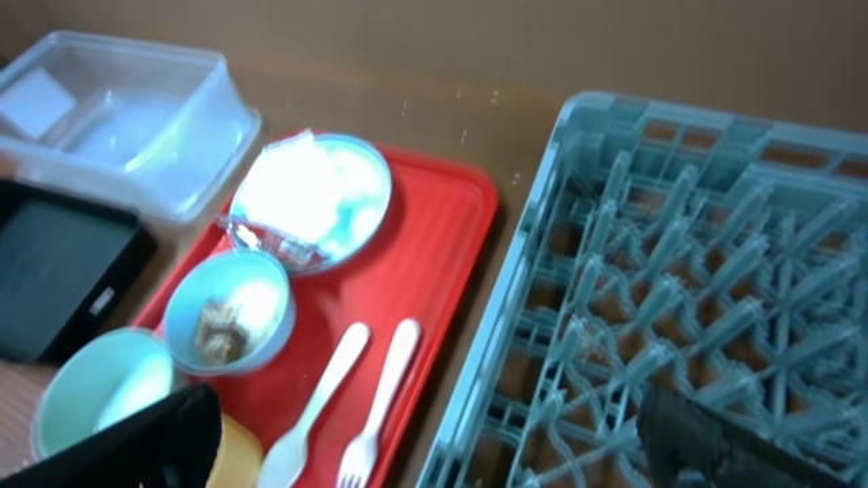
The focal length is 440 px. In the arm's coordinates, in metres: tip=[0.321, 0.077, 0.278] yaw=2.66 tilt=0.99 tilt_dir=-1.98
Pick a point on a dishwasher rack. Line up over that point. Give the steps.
Dishwasher rack: at (722, 327)
Going straight down, the gripper lands at: (472, 483)
Error right in the image ≈ 0.197 m
Error up in the image ≈ 0.102 m
Image right, in the arm's axes = (cos(yaw), sin(yaw)) = (cos(2.66), sin(2.66)) = (-0.886, 0.463)
Image up, in the arm's axes = (-sin(yaw), cos(yaw)) = (-0.463, -0.886)
Move = error right · image right + error up · image up = 0.197 · (-0.886, 0.463) + 0.102 · (-0.463, -0.886) = (-0.222, 0.001) m
Target = tip + move = (0.321, 0.077) + (-0.222, 0.001) = (0.099, 0.078) m
Length of the move = √((-0.222)² + 0.001²) = 0.222 m
Lined up before the move (within 0.02 m)? 0.222 ≥ 0.02, so no
